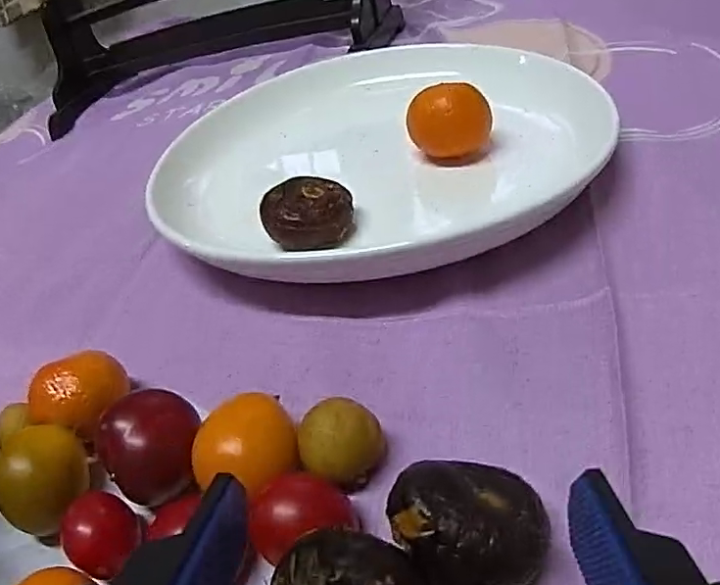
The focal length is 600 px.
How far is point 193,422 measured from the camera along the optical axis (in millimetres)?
193

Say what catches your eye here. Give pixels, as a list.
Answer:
- white plate (225, 247)

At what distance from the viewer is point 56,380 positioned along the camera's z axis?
212 millimetres

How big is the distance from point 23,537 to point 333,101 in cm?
32.4

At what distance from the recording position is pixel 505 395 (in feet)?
0.653

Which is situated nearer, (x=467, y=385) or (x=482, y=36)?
(x=467, y=385)

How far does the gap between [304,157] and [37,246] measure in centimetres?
19.0

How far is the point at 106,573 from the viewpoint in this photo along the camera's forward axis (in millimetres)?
163

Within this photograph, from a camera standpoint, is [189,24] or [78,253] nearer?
[78,253]

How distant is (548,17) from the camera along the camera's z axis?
0.456m

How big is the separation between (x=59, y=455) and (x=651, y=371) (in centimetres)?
20.9

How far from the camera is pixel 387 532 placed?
169 mm

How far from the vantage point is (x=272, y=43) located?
57.0 centimetres

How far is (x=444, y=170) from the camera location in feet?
1.029

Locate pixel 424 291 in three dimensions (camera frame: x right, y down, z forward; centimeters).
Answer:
(2.7, 0.0, 24.8)

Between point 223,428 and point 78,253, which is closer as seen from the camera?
point 223,428

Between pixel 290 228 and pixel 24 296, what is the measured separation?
18.4cm

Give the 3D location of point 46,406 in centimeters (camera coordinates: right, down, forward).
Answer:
(-12.2, 4.2, 20.8)
